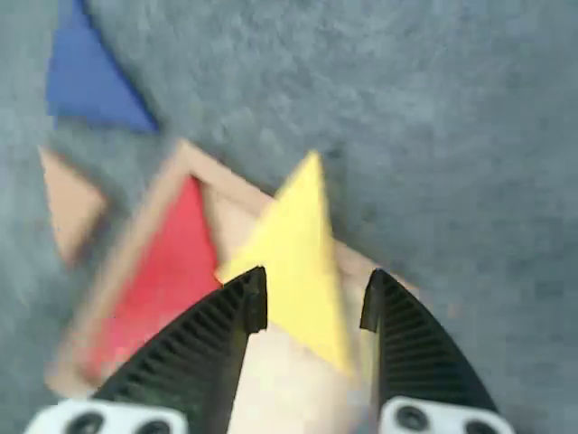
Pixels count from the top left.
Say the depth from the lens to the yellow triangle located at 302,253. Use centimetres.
19.2 centimetres
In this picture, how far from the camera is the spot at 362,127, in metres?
0.189 metres
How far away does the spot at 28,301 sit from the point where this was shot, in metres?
0.213 metres
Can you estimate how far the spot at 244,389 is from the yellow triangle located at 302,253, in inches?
2.8 inches
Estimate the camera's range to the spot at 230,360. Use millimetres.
95 millimetres
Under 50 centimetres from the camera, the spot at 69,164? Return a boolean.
True
